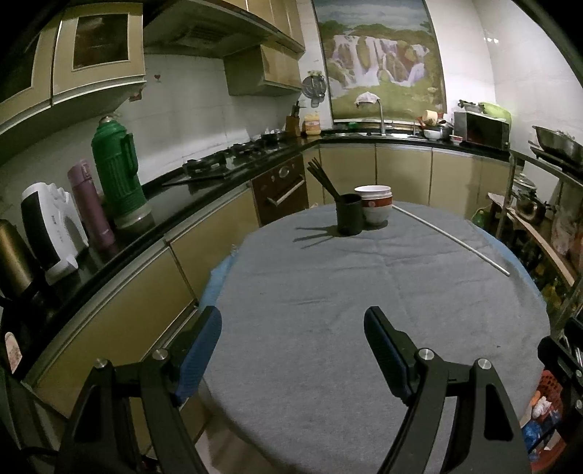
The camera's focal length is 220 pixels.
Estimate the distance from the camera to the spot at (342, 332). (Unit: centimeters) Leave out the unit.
36.4

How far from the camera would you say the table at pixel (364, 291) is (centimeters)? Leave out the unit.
43.8

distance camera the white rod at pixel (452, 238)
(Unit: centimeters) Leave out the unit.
54.1

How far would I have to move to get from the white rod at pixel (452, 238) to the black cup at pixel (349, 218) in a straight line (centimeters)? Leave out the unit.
33.0

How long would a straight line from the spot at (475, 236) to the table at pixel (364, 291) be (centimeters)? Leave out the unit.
46.0

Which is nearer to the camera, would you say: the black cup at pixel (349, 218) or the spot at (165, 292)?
spot at (165, 292)

